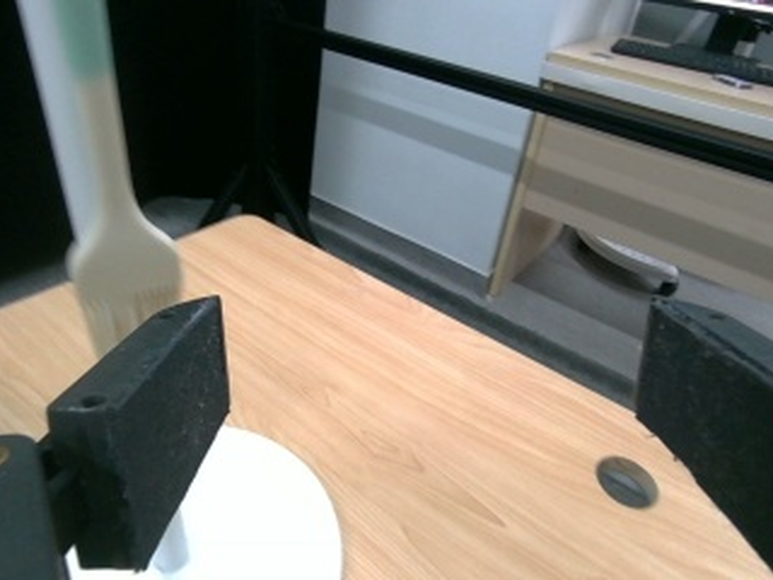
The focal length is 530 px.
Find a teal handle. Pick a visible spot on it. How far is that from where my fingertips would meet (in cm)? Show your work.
Where the fingertips would meet: pixel (429, 320), depth ~ 11.2 cm
Teal handle: pixel (95, 56), depth ~ 15.6 cm
Forward = object depth - fingertip depth = 15.6 - 11.2 = 4.4 cm
Right of the fingertips ~ -9.7 cm
Down from the fingertips ~ -7.6 cm
Distance = sqrt(forward**2 + right**2 + down**2) = sqrt(4.4**2 + (-9.7)**2 + (-7.6)**2) = 13.1 cm
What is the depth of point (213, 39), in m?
1.74
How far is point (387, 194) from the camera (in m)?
1.84
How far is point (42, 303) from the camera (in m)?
0.52
